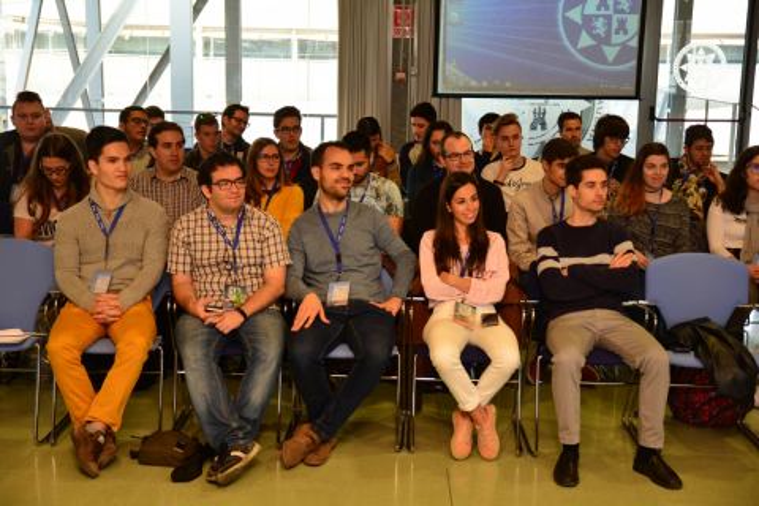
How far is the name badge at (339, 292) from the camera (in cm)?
387.5
